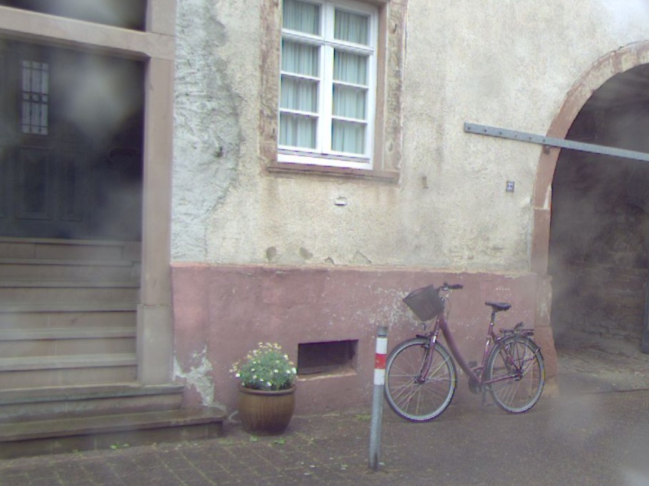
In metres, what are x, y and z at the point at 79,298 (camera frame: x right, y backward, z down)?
(-2.07, -6.69, 0.47)

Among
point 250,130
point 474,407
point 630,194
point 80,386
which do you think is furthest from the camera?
point 630,194

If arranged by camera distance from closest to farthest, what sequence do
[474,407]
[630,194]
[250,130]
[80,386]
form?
[80,386] → [250,130] → [474,407] → [630,194]

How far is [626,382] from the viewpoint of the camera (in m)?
8.68

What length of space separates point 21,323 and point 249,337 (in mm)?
1768

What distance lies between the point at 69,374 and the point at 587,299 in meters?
8.73

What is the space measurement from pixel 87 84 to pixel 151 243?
2.29 m

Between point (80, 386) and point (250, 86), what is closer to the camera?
point (80, 386)

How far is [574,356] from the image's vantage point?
32.5ft

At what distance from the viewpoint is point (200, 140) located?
6.05 m

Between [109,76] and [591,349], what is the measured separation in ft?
24.4

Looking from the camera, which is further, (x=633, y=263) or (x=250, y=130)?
(x=633, y=263)

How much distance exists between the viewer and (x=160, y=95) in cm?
596

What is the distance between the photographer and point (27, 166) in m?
7.30

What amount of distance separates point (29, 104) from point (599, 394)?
6286 millimetres

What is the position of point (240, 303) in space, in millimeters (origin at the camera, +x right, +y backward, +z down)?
(-661, -6138, 468)

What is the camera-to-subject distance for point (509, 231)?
295 inches

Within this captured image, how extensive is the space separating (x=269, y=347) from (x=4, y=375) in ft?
6.16

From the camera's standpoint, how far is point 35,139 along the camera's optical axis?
729cm

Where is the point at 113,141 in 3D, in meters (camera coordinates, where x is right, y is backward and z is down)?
(-1.98, -7.51, -0.91)

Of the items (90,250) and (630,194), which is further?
(630,194)

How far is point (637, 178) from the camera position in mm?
11085

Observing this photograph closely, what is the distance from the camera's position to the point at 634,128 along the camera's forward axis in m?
11.1
